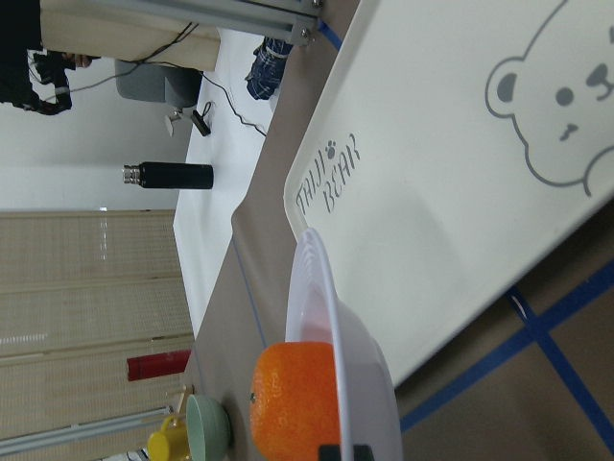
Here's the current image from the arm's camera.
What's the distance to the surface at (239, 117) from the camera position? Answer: 100.2 centimetres
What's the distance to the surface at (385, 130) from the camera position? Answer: 37.8 centimetres
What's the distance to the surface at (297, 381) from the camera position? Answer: 18.5 centimetres
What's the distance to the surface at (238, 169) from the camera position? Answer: 102.9 centimetres
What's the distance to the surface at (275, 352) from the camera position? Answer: 20.1 centimetres
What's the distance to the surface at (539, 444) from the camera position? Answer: 26.2 centimetres
